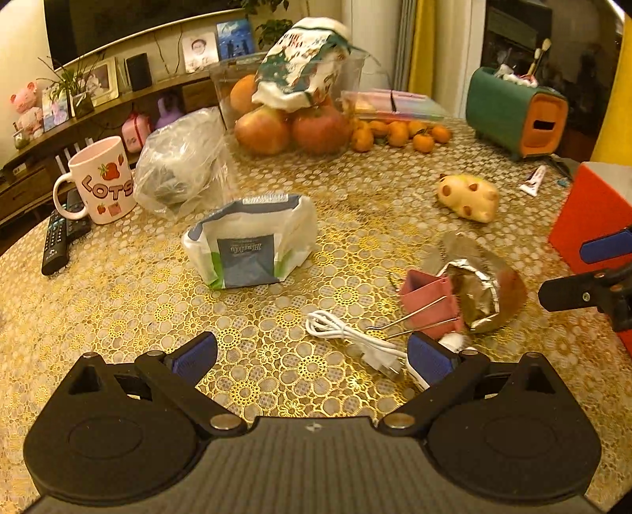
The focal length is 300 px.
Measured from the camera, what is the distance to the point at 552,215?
315mm

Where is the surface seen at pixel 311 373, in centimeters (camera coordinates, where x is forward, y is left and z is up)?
(19.3, 0.1, -7.5)

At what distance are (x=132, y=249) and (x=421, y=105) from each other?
0.52 metres

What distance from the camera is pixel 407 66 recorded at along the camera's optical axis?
1261 mm

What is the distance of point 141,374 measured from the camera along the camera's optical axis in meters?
0.08

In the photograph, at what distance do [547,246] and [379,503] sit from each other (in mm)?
364

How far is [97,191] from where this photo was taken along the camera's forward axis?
0.29m

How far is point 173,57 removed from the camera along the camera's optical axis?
4.188 ft

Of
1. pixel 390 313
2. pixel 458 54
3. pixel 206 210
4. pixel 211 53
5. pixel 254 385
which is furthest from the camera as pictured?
pixel 211 53

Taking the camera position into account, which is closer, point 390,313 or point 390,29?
point 390,313

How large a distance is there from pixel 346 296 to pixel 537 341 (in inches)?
6.90

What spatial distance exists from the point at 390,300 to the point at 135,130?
1.55 meters

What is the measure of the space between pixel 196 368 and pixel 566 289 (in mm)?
197

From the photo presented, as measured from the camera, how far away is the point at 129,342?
0.21 m

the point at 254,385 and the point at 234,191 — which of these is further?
the point at 234,191

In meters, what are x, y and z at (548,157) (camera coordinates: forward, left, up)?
(0.442, -0.493, 0.222)

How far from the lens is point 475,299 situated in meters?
0.19

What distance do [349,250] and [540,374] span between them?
21.7 centimetres

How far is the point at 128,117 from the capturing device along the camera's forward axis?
4.054 feet

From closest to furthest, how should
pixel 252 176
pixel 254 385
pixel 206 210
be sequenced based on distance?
pixel 254 385 < pixel 206 210 < pixel 252 176

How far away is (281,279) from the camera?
0.25 meters

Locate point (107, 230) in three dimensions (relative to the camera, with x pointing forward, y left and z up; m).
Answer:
(0.320, 0.271, 0.043)

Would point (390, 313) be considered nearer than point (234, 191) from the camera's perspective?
Yes
